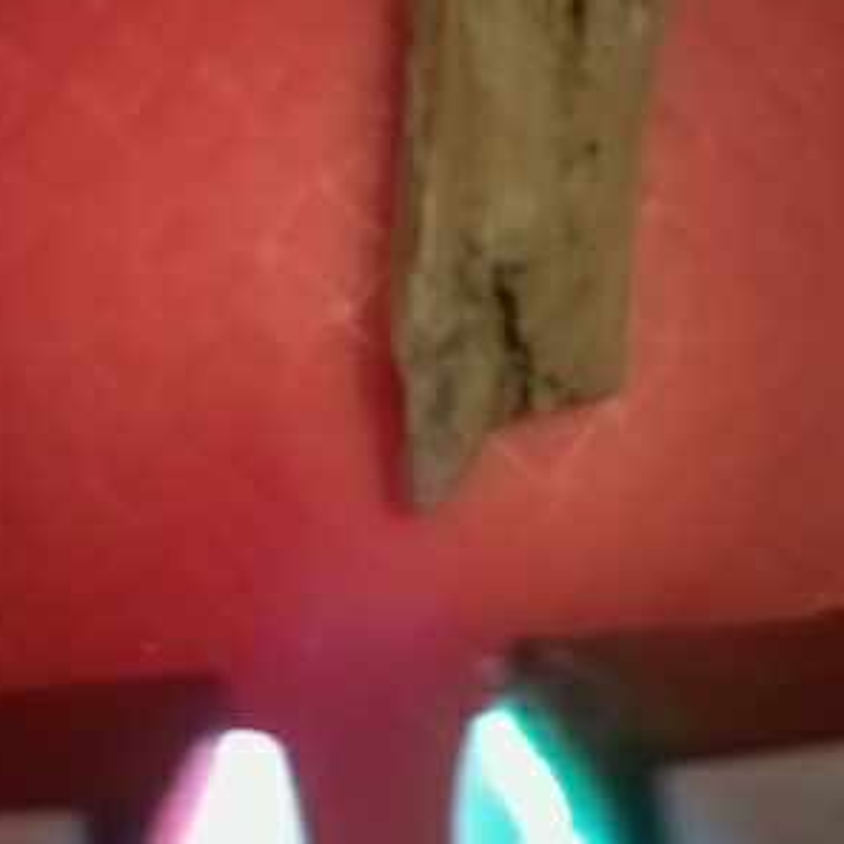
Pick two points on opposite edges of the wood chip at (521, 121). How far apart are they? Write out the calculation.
Real size ≈ 2.1 cm
Edge pixels: (403, 107), (644, 137)
Size in pixels = √((644 − 403)² + (137 − 107)²) = 243 px
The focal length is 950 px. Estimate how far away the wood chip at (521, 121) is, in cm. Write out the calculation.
Distance = focal length × real size / size in pixels = 950 × 2.1 / 243 = 8.2 cm
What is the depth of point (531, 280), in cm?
7.8
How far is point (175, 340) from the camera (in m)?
0.083
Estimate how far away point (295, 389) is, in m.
0.083
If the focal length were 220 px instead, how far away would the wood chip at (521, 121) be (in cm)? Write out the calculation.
Distance = focal length × real size / size in pixels = 220 × 2.1 / 243 = 1.9 cm
